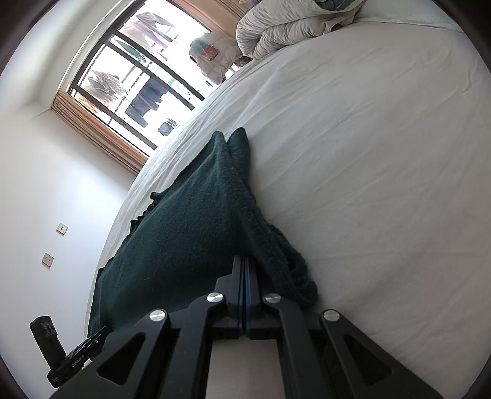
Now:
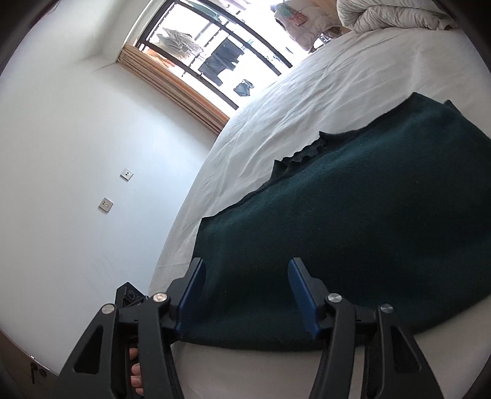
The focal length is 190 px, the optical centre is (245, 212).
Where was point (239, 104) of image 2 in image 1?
[158, 145]
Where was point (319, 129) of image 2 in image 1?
[164, 184]
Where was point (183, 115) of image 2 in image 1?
[110, 163]
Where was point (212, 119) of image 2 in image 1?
[136, 165]
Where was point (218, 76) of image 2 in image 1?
[144, 117]
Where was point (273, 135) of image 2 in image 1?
[147, 190]
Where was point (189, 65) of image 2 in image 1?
[115, 109]
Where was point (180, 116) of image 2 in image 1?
[107, 164]
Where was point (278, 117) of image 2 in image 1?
[158, 169]
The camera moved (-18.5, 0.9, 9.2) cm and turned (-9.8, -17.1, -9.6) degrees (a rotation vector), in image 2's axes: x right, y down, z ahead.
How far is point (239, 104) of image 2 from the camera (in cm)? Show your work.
Match in image 1: (158, 145)
Lens distortion: too large to triangulate
Estimated depth: about 241.0 cm
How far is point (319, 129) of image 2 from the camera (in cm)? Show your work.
Match in image 1: (164, 184)
Lens distortion: too large to triangulate
Estimated depth: about 32.3 cm
